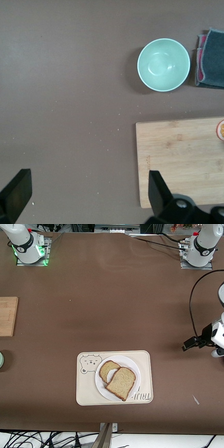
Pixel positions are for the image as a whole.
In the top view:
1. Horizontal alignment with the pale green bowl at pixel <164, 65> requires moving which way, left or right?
right
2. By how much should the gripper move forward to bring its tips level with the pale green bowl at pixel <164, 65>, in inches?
13.5 in
